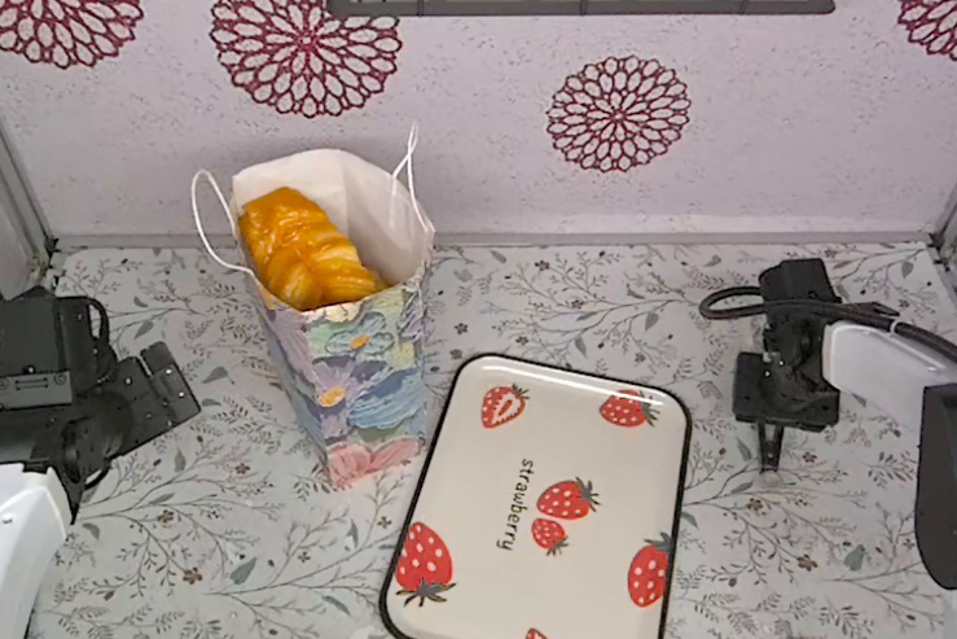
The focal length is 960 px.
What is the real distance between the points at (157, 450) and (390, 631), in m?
0.34
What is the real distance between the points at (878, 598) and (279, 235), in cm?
68.3
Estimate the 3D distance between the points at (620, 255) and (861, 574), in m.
0.48
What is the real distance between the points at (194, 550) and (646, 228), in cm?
70.1
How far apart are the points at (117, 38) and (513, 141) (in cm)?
46.7
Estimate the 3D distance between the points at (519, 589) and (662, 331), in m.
0.38
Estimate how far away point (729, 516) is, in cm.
99.2
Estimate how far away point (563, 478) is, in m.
1.01
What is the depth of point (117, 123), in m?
1.14
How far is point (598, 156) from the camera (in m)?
1.20
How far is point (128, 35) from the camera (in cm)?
105.7
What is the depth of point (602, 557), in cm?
96.3
